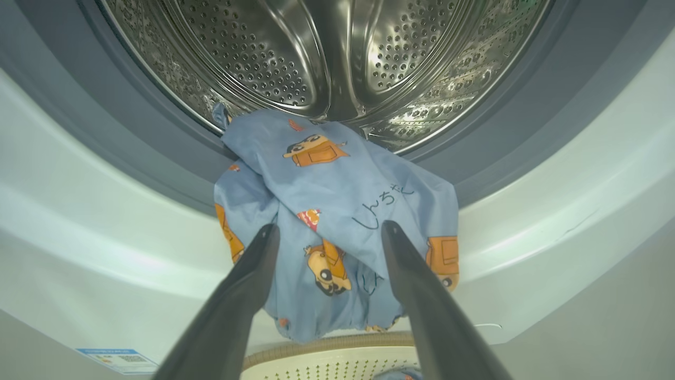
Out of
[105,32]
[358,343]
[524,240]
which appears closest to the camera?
[105,32]

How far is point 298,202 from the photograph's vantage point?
0.523 ft

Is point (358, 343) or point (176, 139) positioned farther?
point (358, 343)

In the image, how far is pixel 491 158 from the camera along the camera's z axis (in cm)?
17.0

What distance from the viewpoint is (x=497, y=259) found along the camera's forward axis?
217mm

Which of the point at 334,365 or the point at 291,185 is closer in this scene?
the point at 291,185

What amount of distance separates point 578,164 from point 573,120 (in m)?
0.044

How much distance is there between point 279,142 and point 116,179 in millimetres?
104

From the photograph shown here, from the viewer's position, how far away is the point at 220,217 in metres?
0.162

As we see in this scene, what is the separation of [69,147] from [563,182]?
0.974 feet

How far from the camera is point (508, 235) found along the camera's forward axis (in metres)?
0.207

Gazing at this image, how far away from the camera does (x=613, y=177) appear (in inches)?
6.67

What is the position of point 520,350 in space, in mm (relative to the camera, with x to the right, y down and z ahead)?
(293, 267, 405)

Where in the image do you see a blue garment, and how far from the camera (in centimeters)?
(338,190), 16.6 centimeters

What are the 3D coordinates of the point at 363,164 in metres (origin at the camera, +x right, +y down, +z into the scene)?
(0.018, -0.012, 0.179)

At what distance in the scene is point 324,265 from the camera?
16.4 cm

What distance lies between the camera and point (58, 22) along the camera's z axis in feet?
0.379
